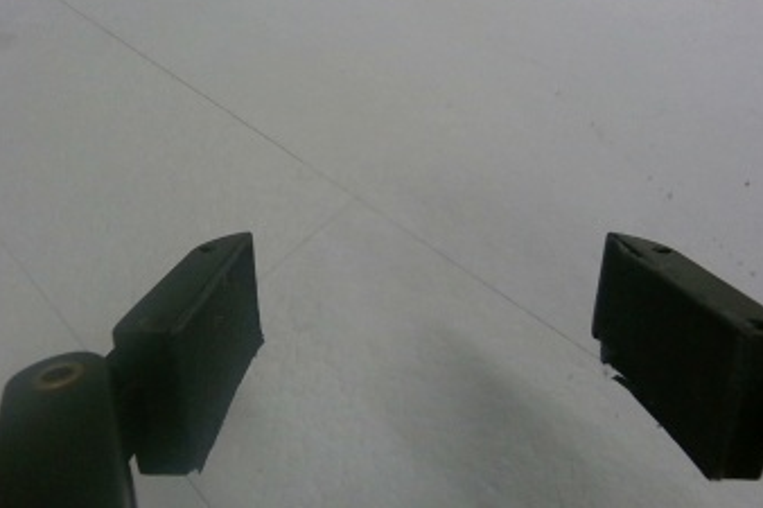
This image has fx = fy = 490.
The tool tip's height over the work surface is 0.038 m.
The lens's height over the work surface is 0.132 m.
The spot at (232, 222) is 0.000 m above the work surface.
